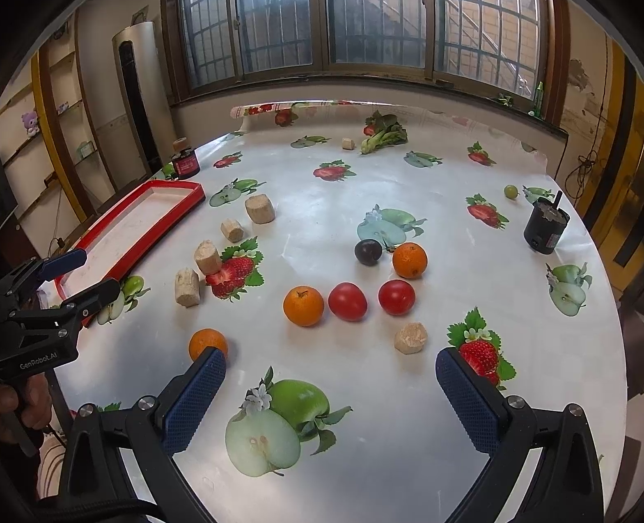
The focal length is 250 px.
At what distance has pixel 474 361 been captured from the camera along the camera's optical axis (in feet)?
0.59

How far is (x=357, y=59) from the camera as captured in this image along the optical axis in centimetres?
114.1

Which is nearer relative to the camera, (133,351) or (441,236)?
(133,351)

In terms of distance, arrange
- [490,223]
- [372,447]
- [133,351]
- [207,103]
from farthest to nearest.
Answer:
[207,103] → [490,223] → [133,351] → [372,447]

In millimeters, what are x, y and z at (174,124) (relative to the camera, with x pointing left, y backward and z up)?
(1355, -1774, 1277)

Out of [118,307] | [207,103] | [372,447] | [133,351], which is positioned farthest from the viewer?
[207,103]

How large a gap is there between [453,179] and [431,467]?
0.45 metres

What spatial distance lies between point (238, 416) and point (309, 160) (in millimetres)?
452

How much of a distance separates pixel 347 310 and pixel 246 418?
123 millimetres

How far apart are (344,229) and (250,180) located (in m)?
0.23

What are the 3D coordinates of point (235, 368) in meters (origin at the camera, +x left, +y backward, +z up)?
(0.075, -0.194, -0.091)

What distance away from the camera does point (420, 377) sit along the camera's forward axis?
0.18 m

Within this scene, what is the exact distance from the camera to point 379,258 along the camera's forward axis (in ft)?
0.90

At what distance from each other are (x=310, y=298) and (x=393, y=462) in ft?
0.49

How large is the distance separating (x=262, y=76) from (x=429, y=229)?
173.9 cm

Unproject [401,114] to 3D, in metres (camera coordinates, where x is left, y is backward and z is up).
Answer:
(-0.191, -0.527, 0.368)

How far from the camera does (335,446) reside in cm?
14.6

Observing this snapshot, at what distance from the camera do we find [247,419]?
162mm

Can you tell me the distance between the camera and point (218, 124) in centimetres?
165.8

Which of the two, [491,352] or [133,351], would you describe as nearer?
[491,352]

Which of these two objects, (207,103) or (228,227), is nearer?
(228,227)

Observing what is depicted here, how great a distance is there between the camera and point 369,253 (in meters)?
0.26

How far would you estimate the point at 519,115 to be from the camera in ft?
2.60
